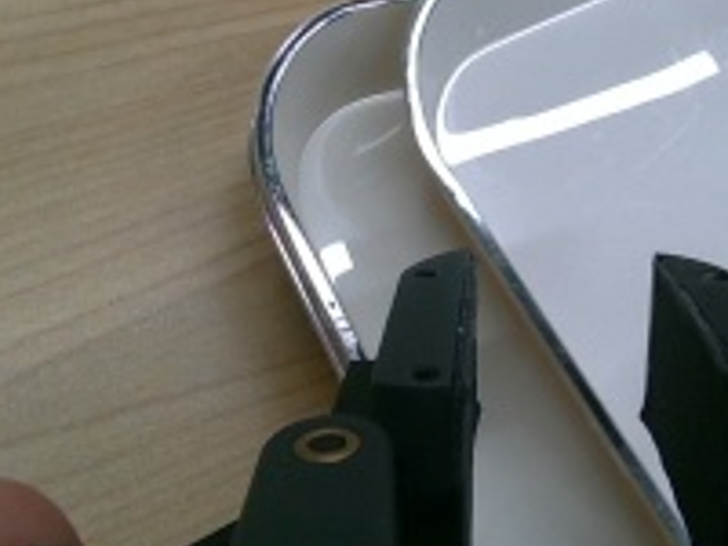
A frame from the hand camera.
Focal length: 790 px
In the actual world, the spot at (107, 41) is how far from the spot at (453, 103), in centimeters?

The distance is about 6.1 centimeters.

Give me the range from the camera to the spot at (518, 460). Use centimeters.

11.6 centimeters from the camera.

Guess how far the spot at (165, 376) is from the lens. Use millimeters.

Its depth is about 125 millimeters.

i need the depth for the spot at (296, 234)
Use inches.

It's roughly 4.0 inches from the lens.

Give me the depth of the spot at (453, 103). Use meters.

It's about 0.148 meters away.

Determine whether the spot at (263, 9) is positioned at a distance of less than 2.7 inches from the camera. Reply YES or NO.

NO

